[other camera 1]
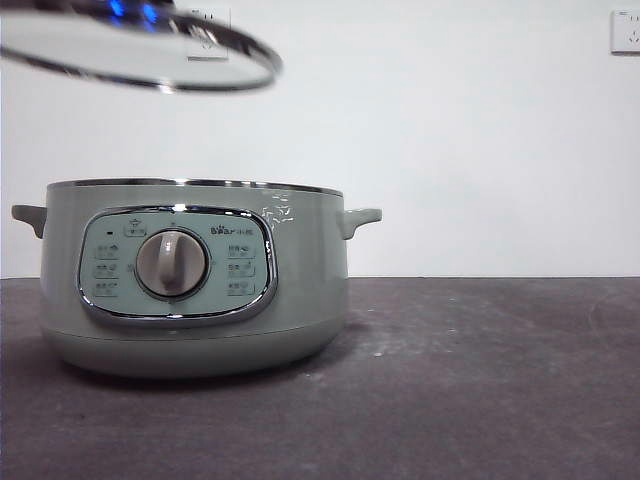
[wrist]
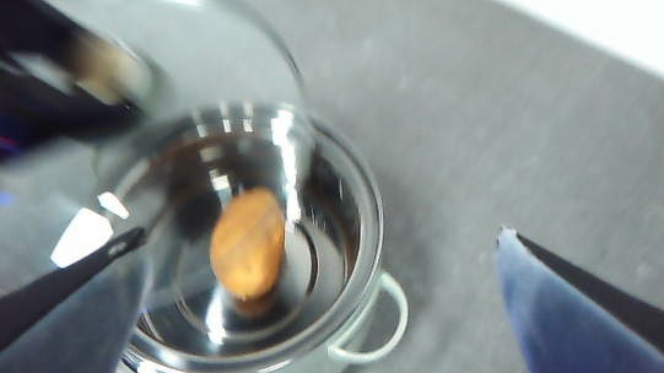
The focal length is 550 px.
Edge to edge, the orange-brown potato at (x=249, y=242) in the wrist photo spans 6.0 centimetres.
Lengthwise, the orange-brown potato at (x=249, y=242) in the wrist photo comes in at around 9.2 centimetres.
